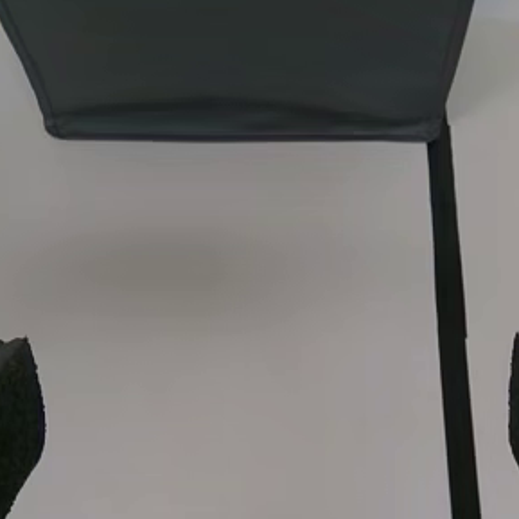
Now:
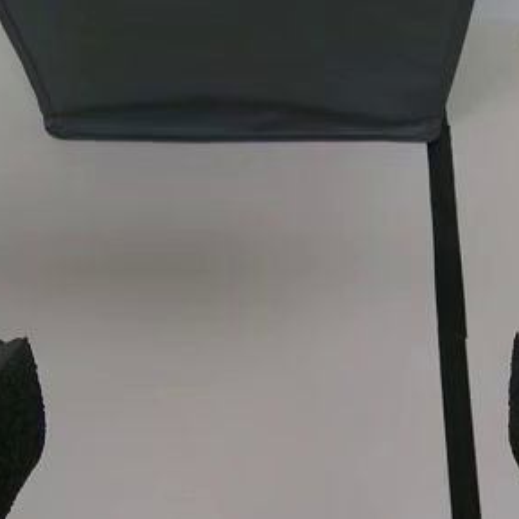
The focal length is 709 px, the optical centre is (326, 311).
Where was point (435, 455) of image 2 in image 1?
[435, 455]
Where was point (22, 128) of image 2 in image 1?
[22, 128]
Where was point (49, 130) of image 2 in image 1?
[49, 130]
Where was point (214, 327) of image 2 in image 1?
[214, 327]
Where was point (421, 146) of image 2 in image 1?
[421, 146]
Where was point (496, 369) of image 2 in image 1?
[496, 369]
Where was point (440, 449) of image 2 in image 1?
[440, 449]
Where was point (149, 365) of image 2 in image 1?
[149, 365]
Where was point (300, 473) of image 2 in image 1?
[300, 472]
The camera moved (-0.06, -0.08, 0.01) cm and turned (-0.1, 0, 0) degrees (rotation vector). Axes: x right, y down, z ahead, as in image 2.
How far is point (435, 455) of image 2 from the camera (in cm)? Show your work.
Same point in image 1: (435, 455)
Lens distortion: small
Without the rotation = (435, 455) rotated by (0.1, 0, 0) degrees = (435, 454)
Disparity in y = 454 - 455 = -1 px, too small to triangulate
Estimated depth ≈ 43.6 cm
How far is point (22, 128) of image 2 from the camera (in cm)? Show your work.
Same point in image 1: (22, 128)
Lens distortion: small
Without the rotation = (22, 128) rotated by (0.1, 0, 0) degrees = (22, 127)
Disparity in y = 127 - 128 = -1 px, too small to triangulate
Estimated depth ≈ 52.7 cm
